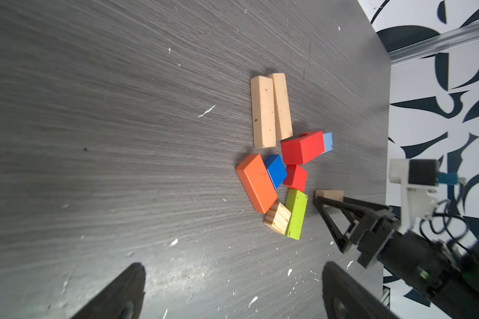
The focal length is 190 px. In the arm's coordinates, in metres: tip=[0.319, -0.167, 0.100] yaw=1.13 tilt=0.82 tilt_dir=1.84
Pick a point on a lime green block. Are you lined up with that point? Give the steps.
Lime green block: at (296, 201)
Where the gripper would land if it went straight down: (162, 231)
Gap right in the image ~ 0.179 m
Gap up in the image ~ 0.008 m
Image right, in the arm's axes = (cos(yaw), sin(yaw)) = (cos(1.13), sin(1.13)) = (0.427, 0.904)
Image up, in the arm's axes = (-sin(yaw), cos(yaw)) = (-0.904, 0.427)
Move = gap right * image right + gap up * image up = 0.179 * (0.427, 0.904) + 0.008 * (-0.904, 0.427) = (0.069, 0.165) m
New position = tip + move = (0.319, -0.167) + (0.069, 0.165) = (0.388, -0.002) m
Distance to move = sqrt(0.069**2 + 0.165**2) = 0.179 m
Lined up (within 0.02 m)? 0.179 >= 0.02, so no
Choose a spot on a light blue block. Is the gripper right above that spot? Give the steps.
Light blue block: at (330, 147)
Where the gripper would land if it went straight down: (162, 231)
Gap right in the image ~ 0.277 m
Gap up in the image ~ 0.084 m
Image right, in the arm's axes = (cos(yaw), sin(yaw)) = (cos(1.13), sin(1.13)) = (0.427, 0.904)
Image up, in the arm's axes = (-sin(yaw), cos(yaw)) = (-0.904, 0.427)
Move = gap right * image right + gap up * image up = 0.277 * (0.427, 0.904) + 0.084 * (-0.904, 0.427) = (0.042, 0.286) m
New position = tip + move = (0.319, -0.167) + (0.042, 0.286) = (0.361, 0.119) m
Distance to move = sqrt(0.042**2 + 0.286**2) = 0.289 m
Lined up (within 0.02 m)? 0.289 >= 0.02, so no
